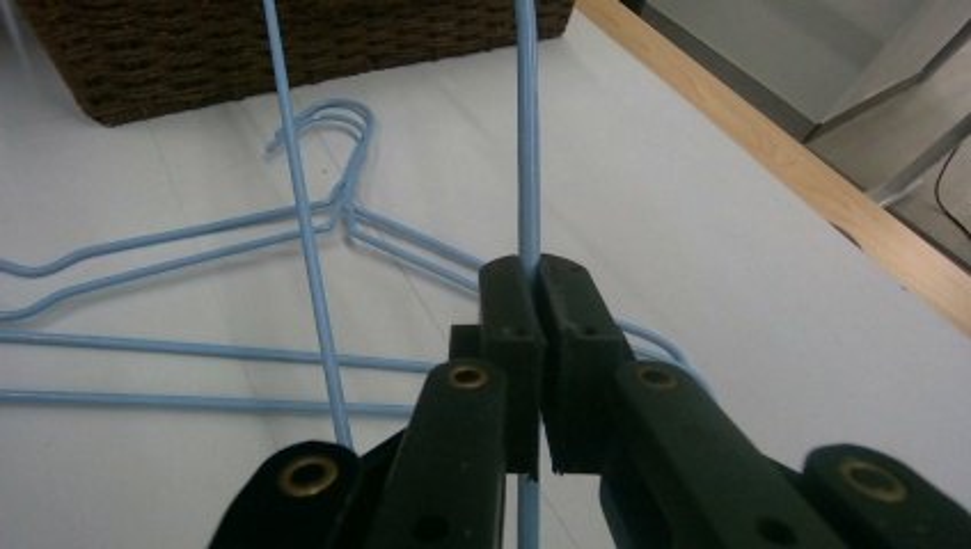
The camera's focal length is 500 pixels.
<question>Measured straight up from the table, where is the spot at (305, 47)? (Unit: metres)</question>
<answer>0.028</answer>
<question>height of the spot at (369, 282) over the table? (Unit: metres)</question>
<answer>0.000</answer>
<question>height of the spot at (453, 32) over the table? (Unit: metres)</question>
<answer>0.022</answer>
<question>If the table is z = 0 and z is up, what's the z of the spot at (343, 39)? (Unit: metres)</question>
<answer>0.029</answer>
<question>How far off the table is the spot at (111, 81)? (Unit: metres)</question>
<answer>0.028</answer>
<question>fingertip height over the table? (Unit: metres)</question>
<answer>0.139</answer>
